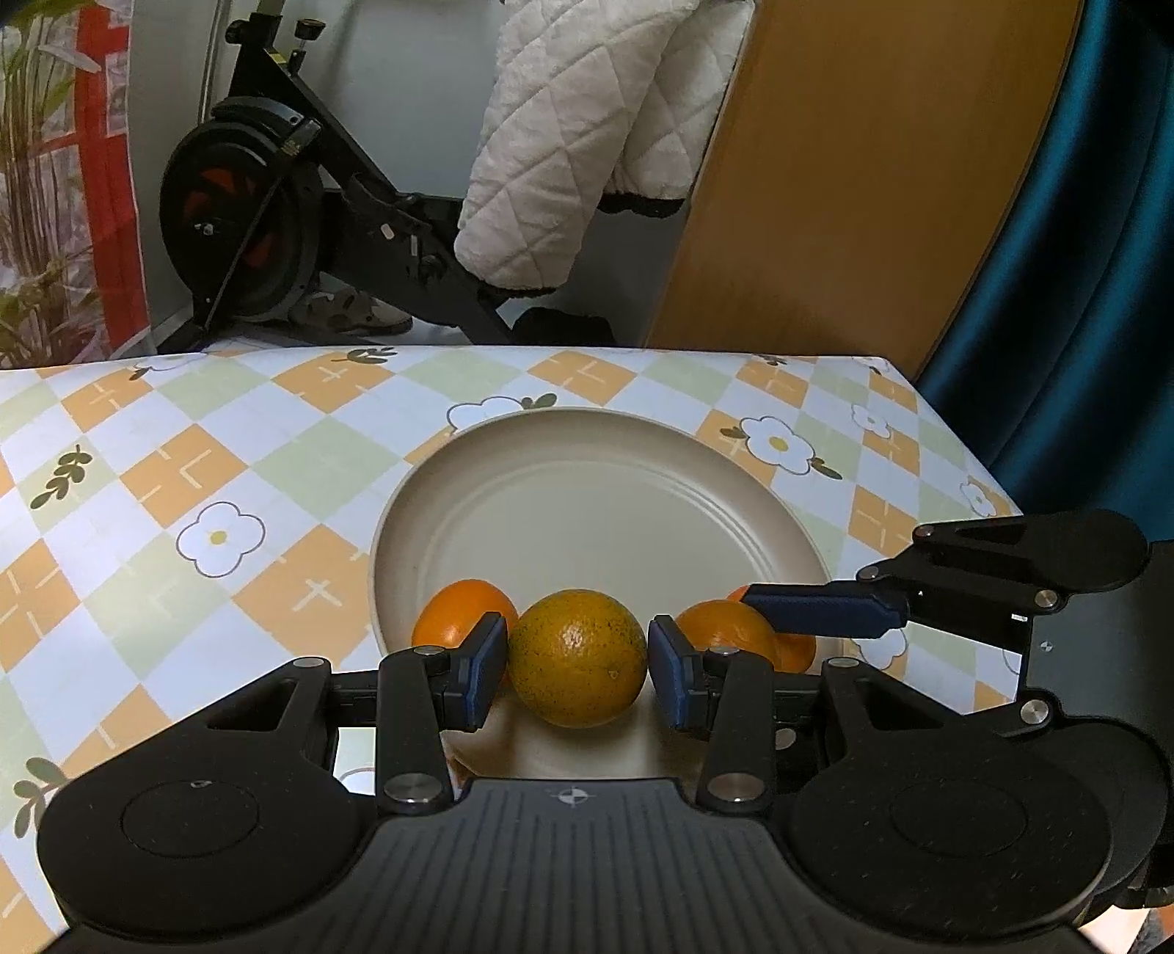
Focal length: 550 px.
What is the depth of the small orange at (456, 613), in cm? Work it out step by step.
Actual size ≈ 3.1 cm
Edges: (415, 626), (508, 598)
Apparent size = √((508 - 415)² + (626 - 598)²) = 97 px
Distance = focal length × actual size / apparent size = 550 × 3.1 / 97 = 17.6 cm
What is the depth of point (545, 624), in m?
0.151
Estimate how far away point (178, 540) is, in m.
0.200
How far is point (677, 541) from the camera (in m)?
0.257
